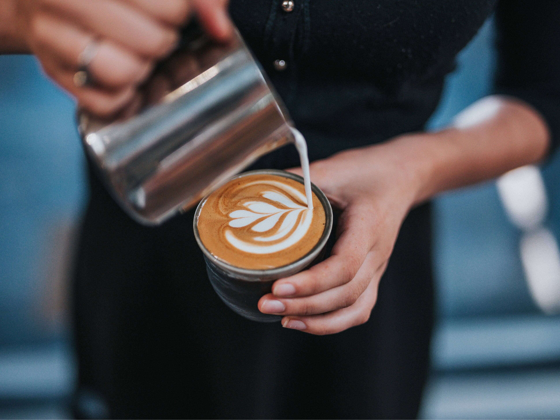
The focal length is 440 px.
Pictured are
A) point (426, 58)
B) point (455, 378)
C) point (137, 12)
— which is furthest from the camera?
point (455, 378)

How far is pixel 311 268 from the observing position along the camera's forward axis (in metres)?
0.77

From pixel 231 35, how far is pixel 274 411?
1.00 meters

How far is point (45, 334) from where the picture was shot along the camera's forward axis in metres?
2.32

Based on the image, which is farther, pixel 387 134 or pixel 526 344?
pixel 526 344

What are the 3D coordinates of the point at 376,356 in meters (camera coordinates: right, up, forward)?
(0.25, -0.38, 1.14)

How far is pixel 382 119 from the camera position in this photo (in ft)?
3.44

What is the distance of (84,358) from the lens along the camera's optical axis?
1329 millimetres

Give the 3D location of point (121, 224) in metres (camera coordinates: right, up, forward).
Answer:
(-0.40, -0.04, 1.12)

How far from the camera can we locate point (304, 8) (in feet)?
2.65

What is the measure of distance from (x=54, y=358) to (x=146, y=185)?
202cm

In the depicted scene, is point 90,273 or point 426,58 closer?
point 426,58

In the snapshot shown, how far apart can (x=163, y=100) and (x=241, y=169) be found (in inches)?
10.3

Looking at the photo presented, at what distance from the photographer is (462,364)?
2.31 m

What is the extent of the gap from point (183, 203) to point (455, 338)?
214 cm

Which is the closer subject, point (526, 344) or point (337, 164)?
point (337, 164)

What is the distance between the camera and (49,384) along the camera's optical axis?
2143 mm

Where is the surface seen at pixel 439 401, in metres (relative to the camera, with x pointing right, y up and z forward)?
(0.79, -0.95, 2.21)

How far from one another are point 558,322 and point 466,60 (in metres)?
1.51

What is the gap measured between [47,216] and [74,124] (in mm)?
562

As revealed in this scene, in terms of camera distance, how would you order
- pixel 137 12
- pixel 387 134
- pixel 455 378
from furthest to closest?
pixel 455 378
pixel 387 134
pixel 137 12

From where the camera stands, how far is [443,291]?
100 inches

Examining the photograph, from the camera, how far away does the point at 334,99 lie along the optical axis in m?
0.98
